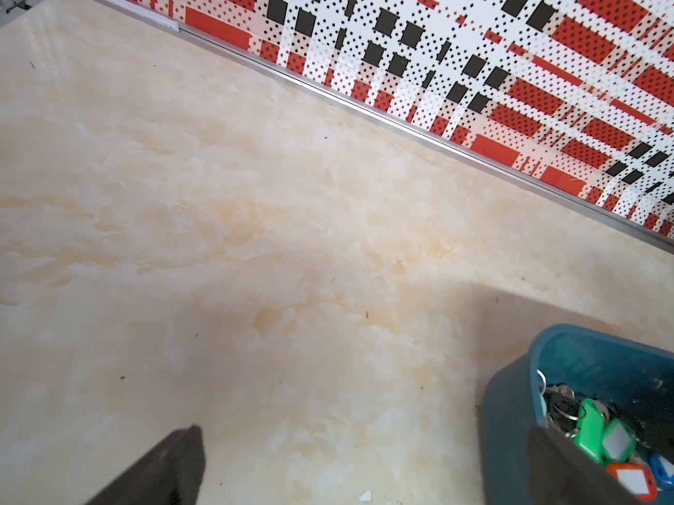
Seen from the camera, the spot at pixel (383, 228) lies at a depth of 0.306 meters.
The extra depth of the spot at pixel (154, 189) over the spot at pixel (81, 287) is 0.047 meters.
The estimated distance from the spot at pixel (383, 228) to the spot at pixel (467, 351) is 0.117 meters.
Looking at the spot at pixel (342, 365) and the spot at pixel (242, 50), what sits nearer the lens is the spot at pixel (342, 365).
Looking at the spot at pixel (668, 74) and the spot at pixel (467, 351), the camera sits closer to the spot at pixel (467, 351).
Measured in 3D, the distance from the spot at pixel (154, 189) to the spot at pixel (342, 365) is 0.173 meters.
